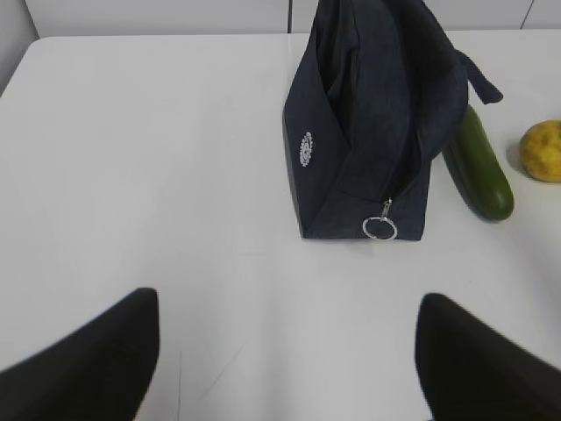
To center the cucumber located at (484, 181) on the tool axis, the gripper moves 16 centimeters right and 4 centimeters down.
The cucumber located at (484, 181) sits 29 centimeters from the gripper's fingertips.
